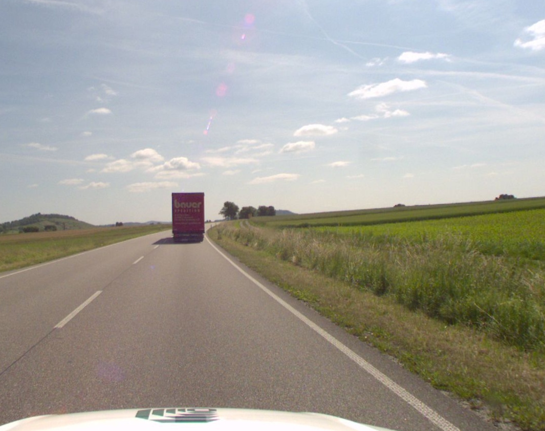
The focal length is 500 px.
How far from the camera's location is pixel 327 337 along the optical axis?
673 centimetres

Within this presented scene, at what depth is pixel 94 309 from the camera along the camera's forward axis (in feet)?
27.2

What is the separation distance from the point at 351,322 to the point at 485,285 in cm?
209

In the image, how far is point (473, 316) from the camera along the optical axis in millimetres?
8125

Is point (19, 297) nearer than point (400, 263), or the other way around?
point (19, 297)

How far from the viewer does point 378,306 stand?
918 centimetres

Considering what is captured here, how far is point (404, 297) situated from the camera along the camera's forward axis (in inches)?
402

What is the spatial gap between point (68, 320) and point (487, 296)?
6.30 meters

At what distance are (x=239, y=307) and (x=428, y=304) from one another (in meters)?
3.20

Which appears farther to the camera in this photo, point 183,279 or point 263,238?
point 263,238

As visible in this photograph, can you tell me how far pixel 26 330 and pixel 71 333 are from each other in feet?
2.45

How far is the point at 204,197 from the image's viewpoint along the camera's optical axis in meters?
37.8

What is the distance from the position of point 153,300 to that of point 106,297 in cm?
109

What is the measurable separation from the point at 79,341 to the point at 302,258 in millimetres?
13158

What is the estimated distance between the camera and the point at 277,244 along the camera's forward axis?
2519 cm

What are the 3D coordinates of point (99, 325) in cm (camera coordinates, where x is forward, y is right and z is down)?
(708, -261, 163)

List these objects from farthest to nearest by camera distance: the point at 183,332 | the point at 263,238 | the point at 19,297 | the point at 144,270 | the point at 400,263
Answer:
the point at 263,238 → the point at 144,270 → the point at 400,263 → the point at 19,297 → the point at 183,332

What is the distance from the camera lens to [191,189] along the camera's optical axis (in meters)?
37.8

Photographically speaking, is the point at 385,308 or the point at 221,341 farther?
the point at 385,308

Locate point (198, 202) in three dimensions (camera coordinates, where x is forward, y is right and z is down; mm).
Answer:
(37981, -5906, -970)

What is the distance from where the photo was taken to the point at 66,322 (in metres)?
7.16

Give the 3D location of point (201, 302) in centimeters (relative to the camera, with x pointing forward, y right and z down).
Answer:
(934, -140, 164)

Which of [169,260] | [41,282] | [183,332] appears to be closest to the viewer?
[183,332]
